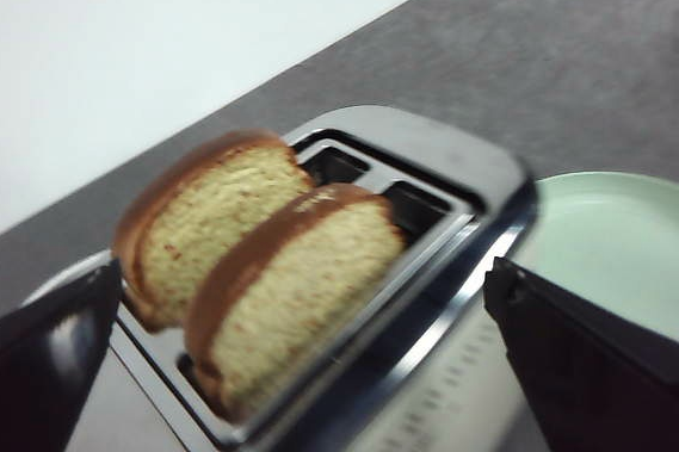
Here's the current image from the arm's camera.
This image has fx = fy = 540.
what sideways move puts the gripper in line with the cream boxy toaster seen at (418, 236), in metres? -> 0.053 m to the right
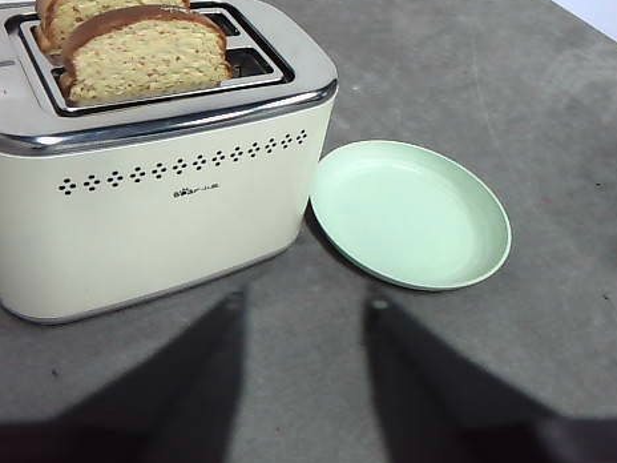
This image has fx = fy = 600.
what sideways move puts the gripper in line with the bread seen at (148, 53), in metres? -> 0.096 m to the left
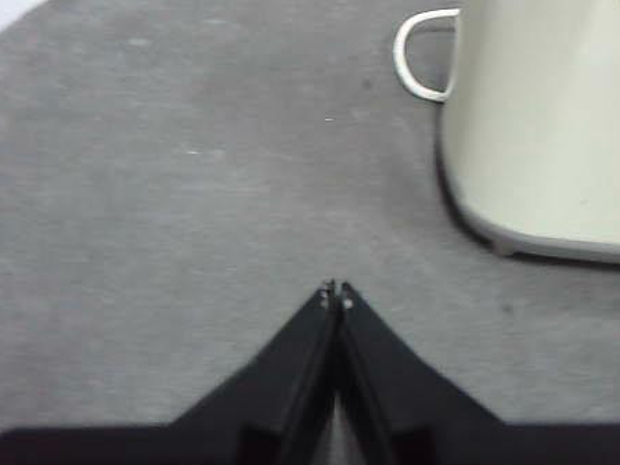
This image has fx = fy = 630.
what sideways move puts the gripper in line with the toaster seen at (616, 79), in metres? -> 0.117 m to the right
